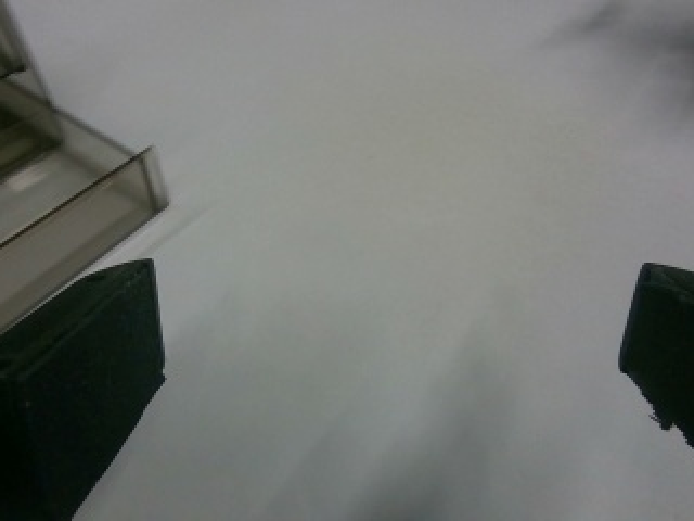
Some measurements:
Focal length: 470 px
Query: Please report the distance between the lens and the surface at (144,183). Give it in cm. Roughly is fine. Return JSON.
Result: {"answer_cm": 18}
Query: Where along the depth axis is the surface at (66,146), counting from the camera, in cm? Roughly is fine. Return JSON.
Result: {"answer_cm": 21}
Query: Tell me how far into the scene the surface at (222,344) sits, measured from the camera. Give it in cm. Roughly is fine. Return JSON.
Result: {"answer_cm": 16}
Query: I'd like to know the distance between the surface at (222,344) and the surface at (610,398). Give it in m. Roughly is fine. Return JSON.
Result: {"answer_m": 0.13}
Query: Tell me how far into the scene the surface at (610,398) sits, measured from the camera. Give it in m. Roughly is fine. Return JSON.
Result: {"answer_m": 0.16}
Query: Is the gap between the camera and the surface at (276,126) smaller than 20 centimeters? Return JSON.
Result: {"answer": false}
